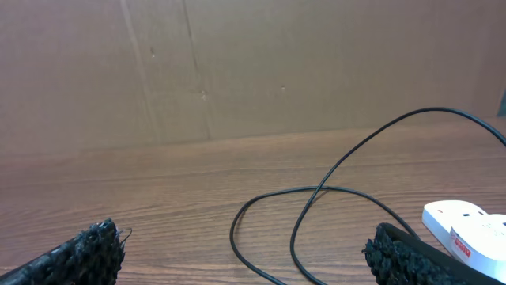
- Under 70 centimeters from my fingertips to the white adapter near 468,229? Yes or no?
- Yes.
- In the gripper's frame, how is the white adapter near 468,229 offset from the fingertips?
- Right by 21.1 centimeters / down by 11.0 centimeters / forward by 11.9 centimeters.
